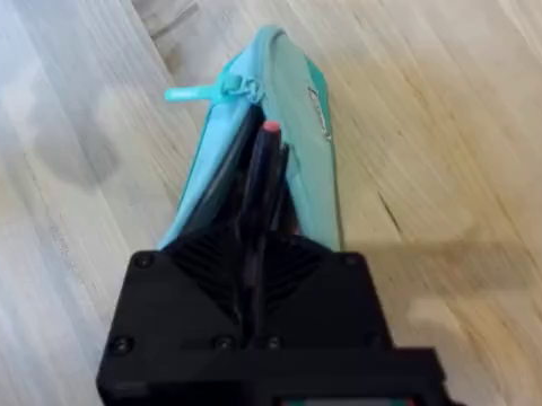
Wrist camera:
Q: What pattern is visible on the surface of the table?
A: Wood grain
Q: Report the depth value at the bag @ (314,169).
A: roughly 0.217 meters
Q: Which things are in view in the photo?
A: Pouch, pen-like objects, gripper, wooden surface
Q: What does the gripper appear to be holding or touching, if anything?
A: The gripper appears to be at a dark, pen-like object with a reddish tip.
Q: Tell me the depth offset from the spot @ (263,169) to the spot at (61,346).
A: roughly 0.132 meters
